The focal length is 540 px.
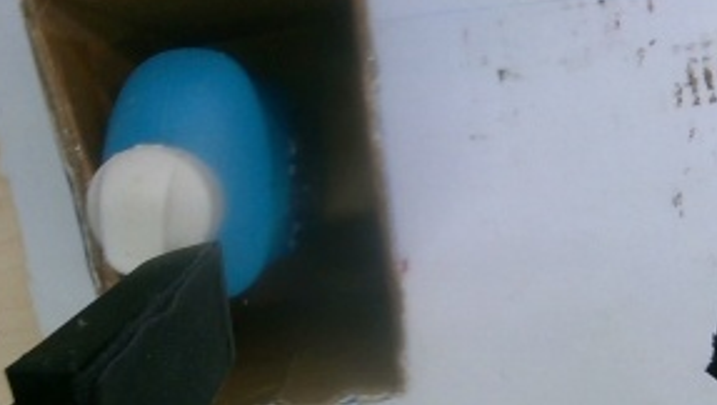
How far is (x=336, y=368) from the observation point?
0.212m

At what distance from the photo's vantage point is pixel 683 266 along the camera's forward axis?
0.345 m

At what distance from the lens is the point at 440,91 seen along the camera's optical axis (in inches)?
13.09

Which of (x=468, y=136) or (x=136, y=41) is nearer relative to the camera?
(x=136, y=41)

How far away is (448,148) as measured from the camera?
336 millimetres

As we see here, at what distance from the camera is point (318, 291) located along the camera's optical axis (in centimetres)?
34.6

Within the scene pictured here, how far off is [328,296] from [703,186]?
0.258m

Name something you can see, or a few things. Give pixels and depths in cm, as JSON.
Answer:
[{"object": "white cap", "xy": [193, 163], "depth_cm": 14.2}]

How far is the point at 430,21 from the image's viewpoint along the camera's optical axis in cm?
32.8

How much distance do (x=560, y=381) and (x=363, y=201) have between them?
0.604 ft

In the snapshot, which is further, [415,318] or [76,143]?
[415,318]

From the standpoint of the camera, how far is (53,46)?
16.9cm

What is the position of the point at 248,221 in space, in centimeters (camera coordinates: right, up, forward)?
(-3.1, -0.6, 16.1)

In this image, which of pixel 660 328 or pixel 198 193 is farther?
pixel 660 328

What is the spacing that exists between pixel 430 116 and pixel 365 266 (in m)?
0.102

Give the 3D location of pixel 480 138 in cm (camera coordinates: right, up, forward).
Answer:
(7.7, 4.0, 33.6)

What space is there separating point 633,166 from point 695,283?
9.6cm

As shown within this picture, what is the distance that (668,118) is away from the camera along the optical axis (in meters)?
0.333
